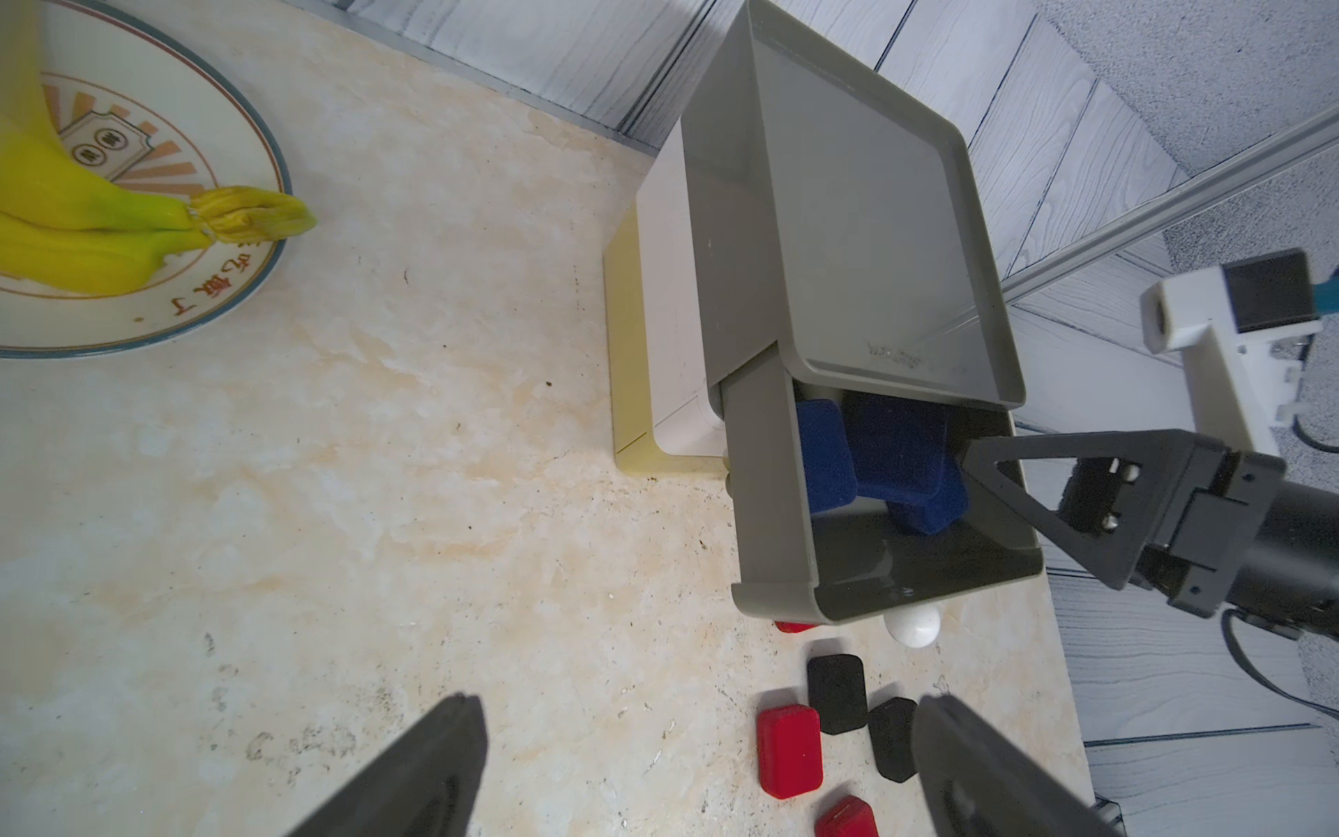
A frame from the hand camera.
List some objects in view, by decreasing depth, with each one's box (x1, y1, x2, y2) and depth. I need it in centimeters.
1. black block: [868, 697, 917, 783], 44.0 cm
2. black block: [807, 654, 867, 735], 41.5 cm
3. red block: [757, 704, 823, 799], 37.4 cm
4. blue sponge block: [796, 399, 857, 514], 25.3 cm
5. white ball: [884, 603, 941, 649], 25.0 cm

